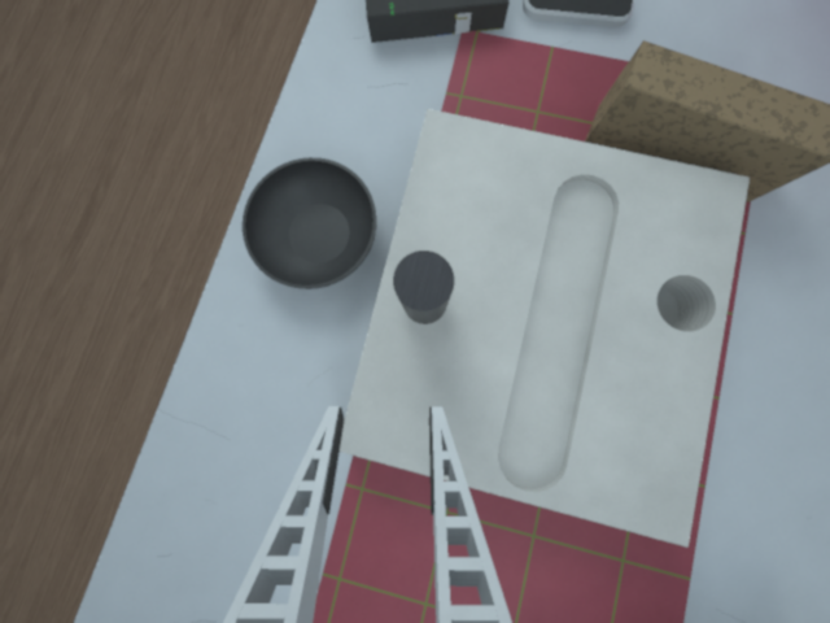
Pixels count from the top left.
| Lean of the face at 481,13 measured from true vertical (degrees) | 0 |
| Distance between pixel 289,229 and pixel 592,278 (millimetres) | 196 |
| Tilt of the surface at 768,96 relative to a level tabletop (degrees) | 0 |
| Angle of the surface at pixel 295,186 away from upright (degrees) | 46 |
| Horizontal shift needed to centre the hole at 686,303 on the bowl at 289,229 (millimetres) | 224 |
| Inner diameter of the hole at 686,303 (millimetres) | 32 |
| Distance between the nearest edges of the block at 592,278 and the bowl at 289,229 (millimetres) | 13 |
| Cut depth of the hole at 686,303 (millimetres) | 33 |
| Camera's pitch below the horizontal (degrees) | 83 |
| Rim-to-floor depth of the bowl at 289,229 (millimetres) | 22 |
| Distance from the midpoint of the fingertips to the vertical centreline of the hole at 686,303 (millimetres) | 164 |
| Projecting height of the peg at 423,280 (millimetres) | 63 |
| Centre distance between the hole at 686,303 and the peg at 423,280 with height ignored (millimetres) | 145 |
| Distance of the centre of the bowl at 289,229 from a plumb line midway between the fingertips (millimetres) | 118 |
